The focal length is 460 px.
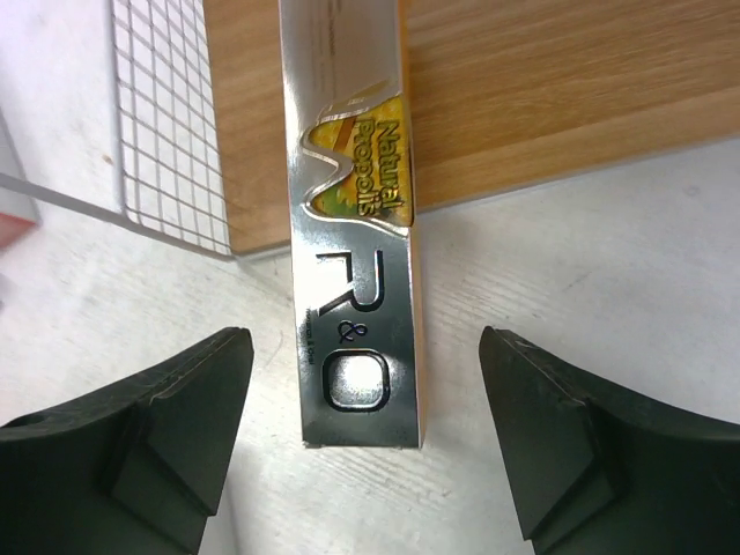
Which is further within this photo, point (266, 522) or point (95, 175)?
point (95, 175)

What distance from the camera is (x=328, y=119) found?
17.0cm

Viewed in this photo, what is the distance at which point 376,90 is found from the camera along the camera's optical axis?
0.547 feet

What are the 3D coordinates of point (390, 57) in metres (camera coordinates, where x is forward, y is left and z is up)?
(0.166, -0.008, 0.080)

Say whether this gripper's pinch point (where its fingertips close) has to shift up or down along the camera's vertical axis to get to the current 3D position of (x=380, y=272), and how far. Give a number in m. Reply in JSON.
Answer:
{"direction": "up", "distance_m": 0.020}

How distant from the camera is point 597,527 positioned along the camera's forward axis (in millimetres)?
77

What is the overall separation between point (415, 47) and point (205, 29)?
4.62 inches

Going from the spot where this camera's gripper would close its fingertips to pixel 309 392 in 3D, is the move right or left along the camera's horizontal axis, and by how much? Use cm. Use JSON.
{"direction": "left", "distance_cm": 1.9}

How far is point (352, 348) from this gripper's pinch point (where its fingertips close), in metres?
0.021

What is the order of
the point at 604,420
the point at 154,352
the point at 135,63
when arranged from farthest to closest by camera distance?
the point at 154,352
the point at 135,63
the point at 604,420

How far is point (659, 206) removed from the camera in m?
0.192

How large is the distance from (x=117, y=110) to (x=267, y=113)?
0.257 ft

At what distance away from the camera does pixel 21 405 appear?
262mm

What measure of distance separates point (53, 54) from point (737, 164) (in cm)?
38.6

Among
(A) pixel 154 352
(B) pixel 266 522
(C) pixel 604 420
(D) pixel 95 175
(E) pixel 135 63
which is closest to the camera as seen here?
(C) pixel 604 420

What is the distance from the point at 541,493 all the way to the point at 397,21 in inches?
6.24

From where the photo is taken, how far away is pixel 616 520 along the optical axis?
7.1cm

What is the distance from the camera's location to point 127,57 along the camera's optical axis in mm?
175

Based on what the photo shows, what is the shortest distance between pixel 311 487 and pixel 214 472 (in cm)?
10.6

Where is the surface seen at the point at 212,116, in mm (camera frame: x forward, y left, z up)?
(235, 81, 83)

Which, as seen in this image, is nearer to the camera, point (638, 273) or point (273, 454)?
point (638, 273)

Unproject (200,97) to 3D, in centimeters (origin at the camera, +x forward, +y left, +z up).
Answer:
(22.7, 8.4, 8.9)

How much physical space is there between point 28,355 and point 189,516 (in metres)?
0.229

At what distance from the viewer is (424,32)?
0.215 m

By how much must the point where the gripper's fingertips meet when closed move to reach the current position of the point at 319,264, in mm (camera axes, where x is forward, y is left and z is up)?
(21, 15, 23)

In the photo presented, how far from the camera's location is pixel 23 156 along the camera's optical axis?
0.288m

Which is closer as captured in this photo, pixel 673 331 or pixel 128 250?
pixel 673 331
